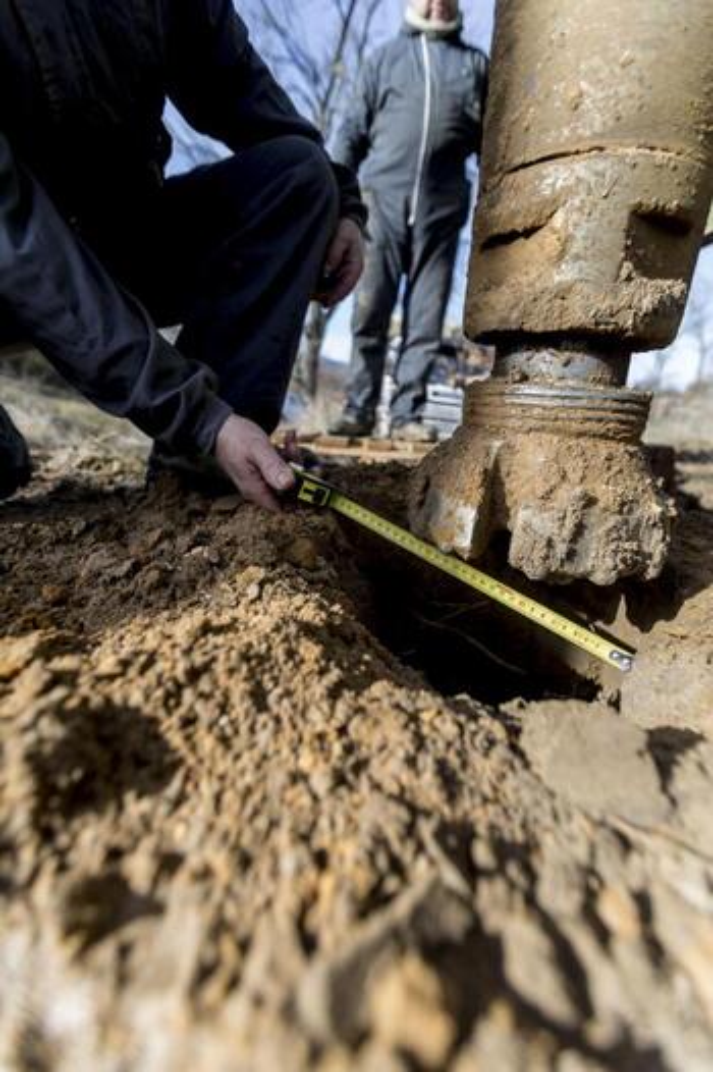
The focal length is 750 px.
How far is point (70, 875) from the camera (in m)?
0.602
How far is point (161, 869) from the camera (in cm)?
61.4
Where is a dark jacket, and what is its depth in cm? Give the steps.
Pixel: (416, 123)
Opposite edges: (396, 217), (436, 37)
Span in the image = √((436 − 396)² + (217 − 37)²) = 184 px
Real span ≈ 66.0 cm
Distance = focal length × real span / span in the image = 750 × 66.0 / 184 = 269.0 cm
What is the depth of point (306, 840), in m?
0.637
